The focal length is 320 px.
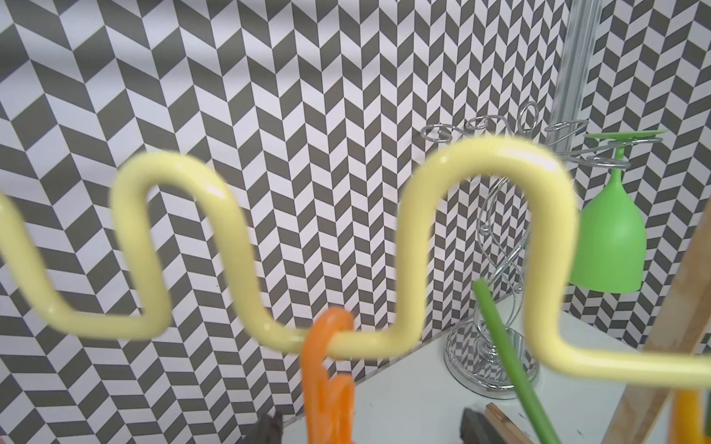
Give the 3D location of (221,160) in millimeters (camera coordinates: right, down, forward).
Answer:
(-128, -54, 306)

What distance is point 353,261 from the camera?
423 millimetres

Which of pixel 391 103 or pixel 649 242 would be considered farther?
pixel 649 242

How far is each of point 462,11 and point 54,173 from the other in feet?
1.456

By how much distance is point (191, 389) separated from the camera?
1.160 feet

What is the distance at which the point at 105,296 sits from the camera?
28.7 cm

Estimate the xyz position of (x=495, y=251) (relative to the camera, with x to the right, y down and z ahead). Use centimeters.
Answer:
(25.8, 5.2, 58.4)

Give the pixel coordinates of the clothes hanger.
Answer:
(229, 228)

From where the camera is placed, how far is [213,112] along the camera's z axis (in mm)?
291

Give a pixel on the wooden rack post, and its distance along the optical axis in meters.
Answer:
[704, 280], 0.206 meters

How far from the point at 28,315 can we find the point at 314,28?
348mm

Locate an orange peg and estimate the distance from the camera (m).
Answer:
[336,423], 0.076 m

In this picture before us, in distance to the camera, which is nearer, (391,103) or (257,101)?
(257,101)

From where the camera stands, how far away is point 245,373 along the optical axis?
1.258ft

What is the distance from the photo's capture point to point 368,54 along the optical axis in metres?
0.350

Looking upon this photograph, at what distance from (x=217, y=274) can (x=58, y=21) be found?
221 mm

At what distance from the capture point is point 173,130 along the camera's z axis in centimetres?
28.1

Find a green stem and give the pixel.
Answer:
(513,379)

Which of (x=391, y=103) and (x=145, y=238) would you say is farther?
(x=391, y=103)

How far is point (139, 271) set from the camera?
6.7 centimetres

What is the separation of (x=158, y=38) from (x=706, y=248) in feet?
1.364
